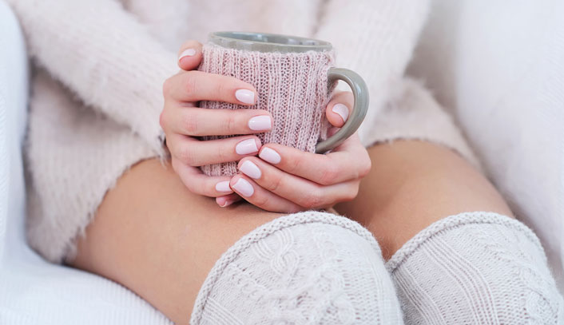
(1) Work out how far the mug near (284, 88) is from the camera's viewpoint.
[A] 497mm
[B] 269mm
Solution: A
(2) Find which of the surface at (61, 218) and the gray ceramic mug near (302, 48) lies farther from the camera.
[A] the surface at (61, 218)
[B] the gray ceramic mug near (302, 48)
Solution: A
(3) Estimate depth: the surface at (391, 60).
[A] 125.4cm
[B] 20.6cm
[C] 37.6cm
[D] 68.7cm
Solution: D
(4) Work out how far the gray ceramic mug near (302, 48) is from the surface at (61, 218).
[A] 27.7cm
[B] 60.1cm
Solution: A
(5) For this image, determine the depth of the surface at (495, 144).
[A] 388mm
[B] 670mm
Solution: B
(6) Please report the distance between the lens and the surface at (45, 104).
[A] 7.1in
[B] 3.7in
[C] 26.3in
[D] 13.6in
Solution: C
